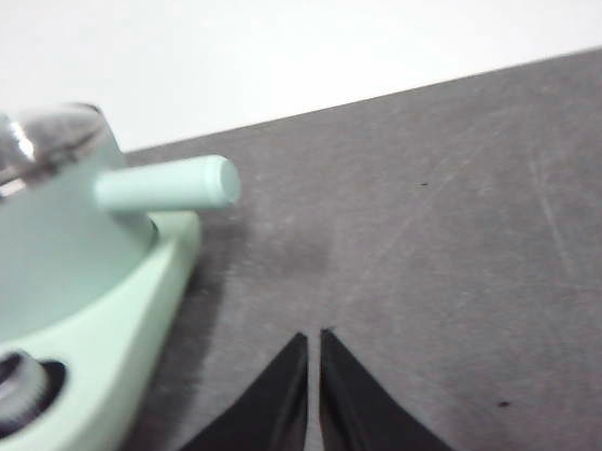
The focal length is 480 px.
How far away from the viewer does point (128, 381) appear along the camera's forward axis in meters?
0.258

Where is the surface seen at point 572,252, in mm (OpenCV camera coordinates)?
(181, 18, 322)

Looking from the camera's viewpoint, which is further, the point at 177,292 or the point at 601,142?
the point at 601,142

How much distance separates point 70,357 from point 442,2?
1.994ft

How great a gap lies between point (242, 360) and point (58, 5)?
59.5 centimetres

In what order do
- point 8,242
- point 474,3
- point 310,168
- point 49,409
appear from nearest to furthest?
point 49,409 → point 8,242 → point 310,168 → point 474,3

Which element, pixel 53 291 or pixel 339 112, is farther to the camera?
pixel 339 112

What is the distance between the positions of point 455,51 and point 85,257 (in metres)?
0.569

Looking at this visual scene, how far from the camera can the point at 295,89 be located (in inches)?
27.81

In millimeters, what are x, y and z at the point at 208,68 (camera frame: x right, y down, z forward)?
(-131, -223, 698)

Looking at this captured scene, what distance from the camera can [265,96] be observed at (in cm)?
71.3

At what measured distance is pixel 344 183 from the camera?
49.2 centimetres

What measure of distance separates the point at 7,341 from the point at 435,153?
0.403 m

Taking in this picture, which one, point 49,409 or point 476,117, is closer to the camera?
point 49,409

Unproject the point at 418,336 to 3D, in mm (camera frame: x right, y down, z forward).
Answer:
(71, 67, 292)

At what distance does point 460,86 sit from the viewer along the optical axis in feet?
2.153

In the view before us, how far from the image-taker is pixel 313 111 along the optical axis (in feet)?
2.354

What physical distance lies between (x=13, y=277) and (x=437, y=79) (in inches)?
23.40

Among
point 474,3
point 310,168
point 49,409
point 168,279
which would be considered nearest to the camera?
point 49,409

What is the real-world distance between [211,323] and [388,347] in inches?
5.19

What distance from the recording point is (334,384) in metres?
0.093

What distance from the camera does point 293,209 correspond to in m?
0.472

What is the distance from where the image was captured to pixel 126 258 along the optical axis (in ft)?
1.055
